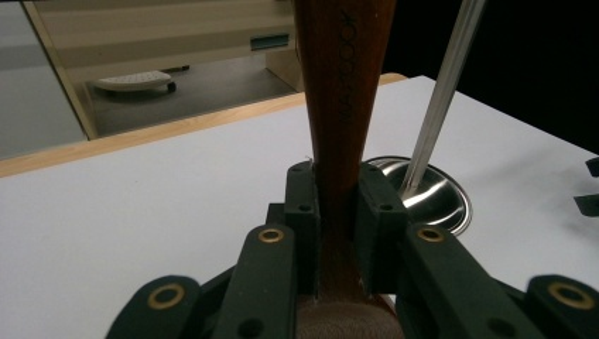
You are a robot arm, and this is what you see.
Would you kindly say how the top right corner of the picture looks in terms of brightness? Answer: Very dark, almost black
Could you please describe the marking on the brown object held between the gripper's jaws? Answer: It has a line of small dark characters running along its length.
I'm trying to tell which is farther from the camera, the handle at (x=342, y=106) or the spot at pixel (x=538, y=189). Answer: The spot at pixel (x=538, y=189)
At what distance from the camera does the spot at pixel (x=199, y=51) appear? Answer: Approx. 1357 millimeters
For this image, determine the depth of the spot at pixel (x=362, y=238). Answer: Approx. 87 millimeters
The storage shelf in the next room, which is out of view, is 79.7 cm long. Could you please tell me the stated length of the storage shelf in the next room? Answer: 79.7 cm
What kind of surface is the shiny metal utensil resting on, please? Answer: A white tabletop with a wood-toned edge
